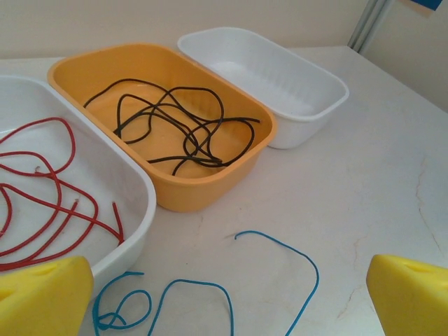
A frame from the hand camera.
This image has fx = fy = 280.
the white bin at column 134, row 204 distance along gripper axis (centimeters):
14
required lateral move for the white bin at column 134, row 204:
left
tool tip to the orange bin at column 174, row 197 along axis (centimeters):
14
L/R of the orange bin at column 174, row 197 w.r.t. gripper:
left
